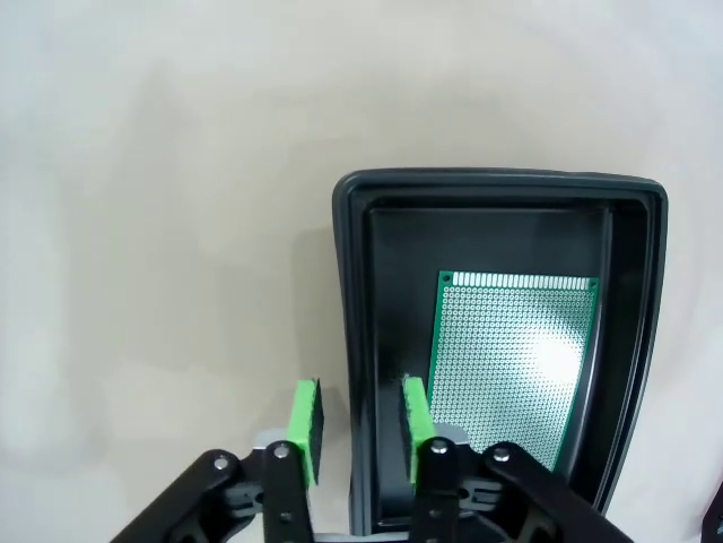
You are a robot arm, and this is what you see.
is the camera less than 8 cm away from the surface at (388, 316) nope
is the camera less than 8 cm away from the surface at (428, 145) nope
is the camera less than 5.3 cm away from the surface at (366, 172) nope
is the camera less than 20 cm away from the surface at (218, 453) yep
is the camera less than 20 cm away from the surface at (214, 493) yep
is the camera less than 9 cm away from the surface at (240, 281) nope
